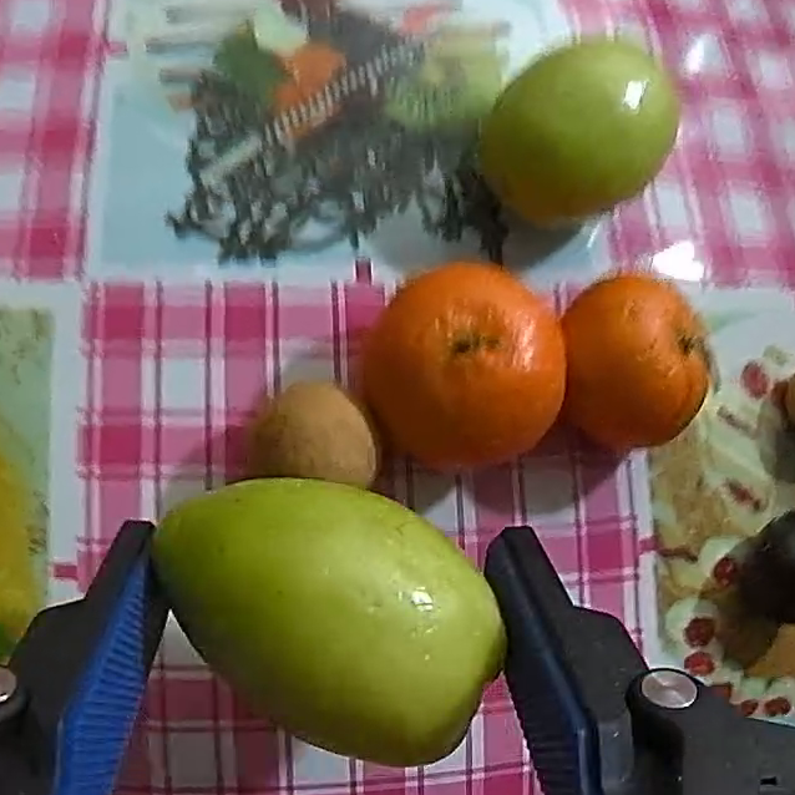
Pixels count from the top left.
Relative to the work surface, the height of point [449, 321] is 1.2 inches.
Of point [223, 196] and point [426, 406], point [223, 196] is lower.
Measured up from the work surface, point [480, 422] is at 1.1 inches.
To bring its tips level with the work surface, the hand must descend 1.0 inches.
